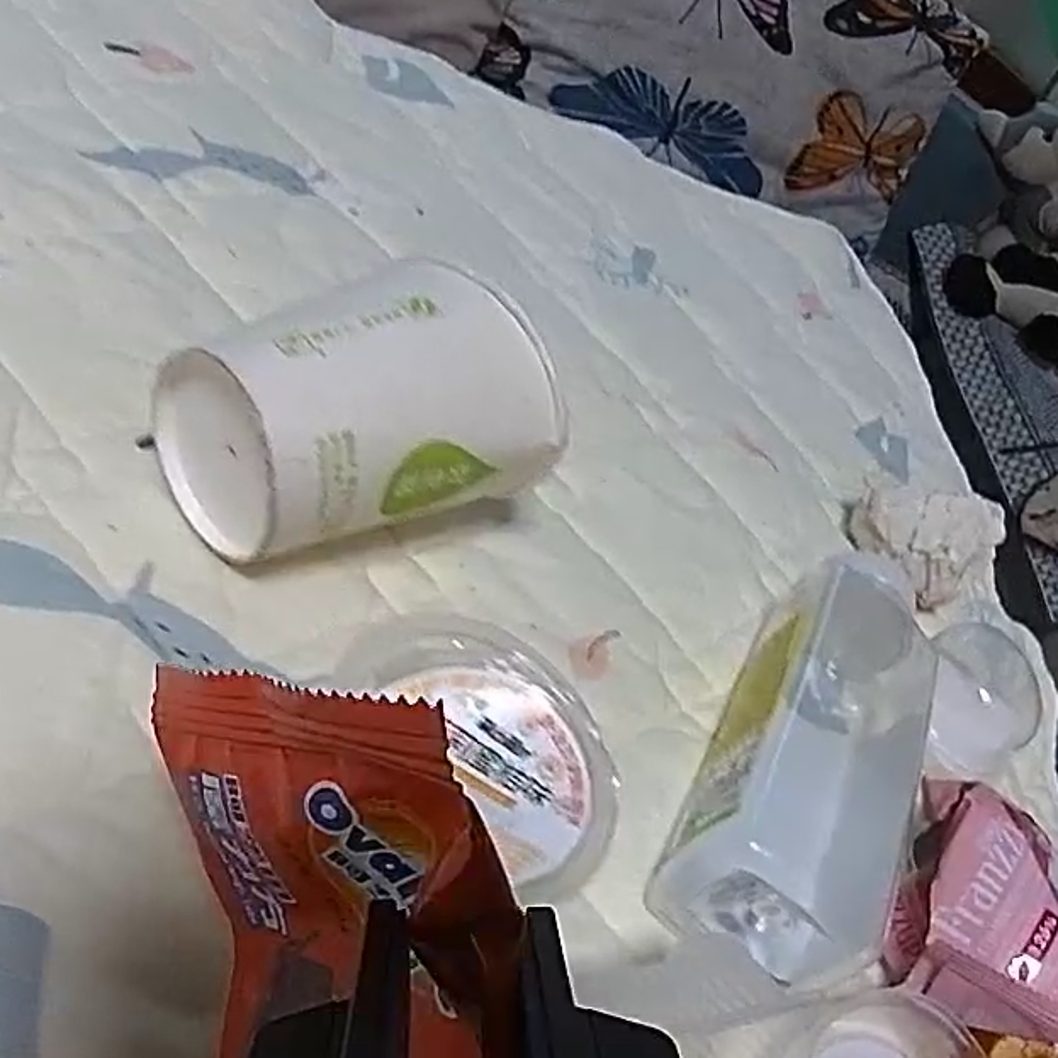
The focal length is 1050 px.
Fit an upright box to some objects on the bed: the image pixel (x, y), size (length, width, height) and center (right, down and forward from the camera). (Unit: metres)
- white paper cup: [406, 391]; [0.083, 0.060, 0.061]; [-0.044, -0.024, 0.261] m

